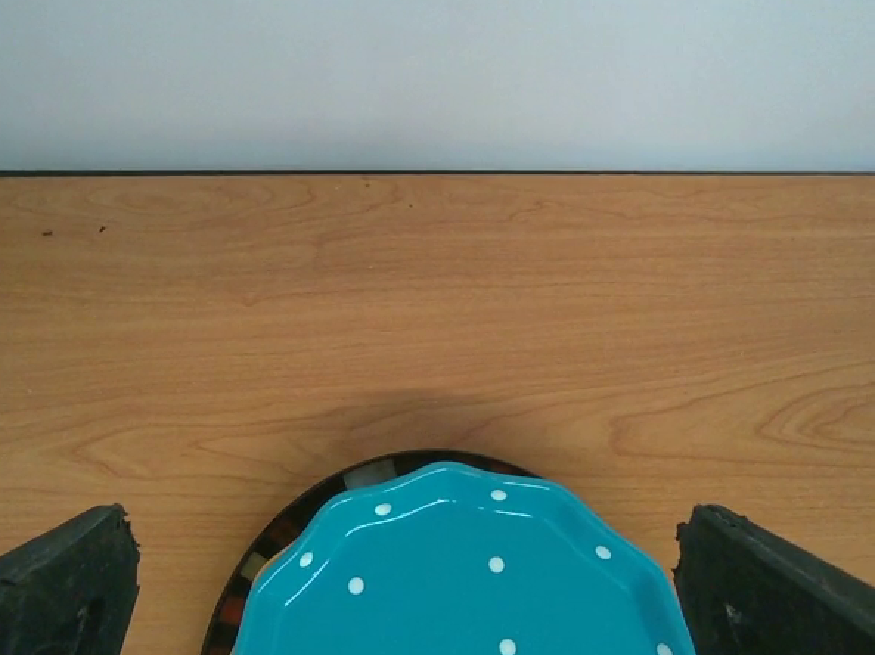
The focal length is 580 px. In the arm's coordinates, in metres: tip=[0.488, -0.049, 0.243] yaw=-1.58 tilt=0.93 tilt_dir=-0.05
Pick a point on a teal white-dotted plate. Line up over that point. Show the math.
Teal white-dotted plate: at (447, 573)
Where the gripper would land: (385, 602)
Error right in the image ≈ 0.027 m
Error up in the image ≈ 0.012 m
Image right, in the arm's axes = (cos(yaw), sin(yaw)) = (cos(-1.58), sin(-1.58)) = (-0.009, -1.000)
Image up, in the arm's axes = (-sin(yaw), cos(yaw)) = (1.000, -0.009)
Move = error right * image right + error up * image up = 0.027 * (-0.009, -1.000) + 0.012 * (1.000, -0.009) = (0.012, -0.027) m
Goal = tip + move = (0.488, -0.049) + (0.012, -0.027) = (0.500, -0.076) m
Distance to move = sqrt(0.012^2 + (-0.027)^2) = 0.030 m
Lined up before the move (within 0.02 m)? 0.030 >= 0.02, so no
